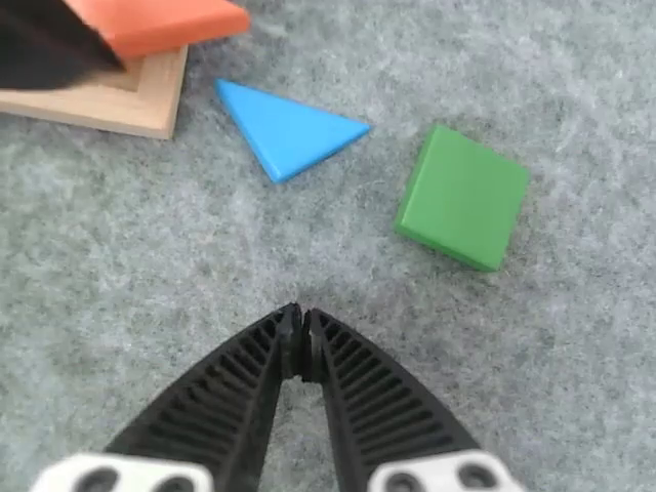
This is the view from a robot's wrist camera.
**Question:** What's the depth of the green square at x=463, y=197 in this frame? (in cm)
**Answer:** 14.3

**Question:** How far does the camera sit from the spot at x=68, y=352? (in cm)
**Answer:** 12.5

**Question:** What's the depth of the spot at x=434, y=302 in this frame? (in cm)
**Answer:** 14.7

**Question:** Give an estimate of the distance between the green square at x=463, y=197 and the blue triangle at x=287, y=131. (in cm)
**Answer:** 5.7

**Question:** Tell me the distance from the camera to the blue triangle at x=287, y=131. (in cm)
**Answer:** 13.6

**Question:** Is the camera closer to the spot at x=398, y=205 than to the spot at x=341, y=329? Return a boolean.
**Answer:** false

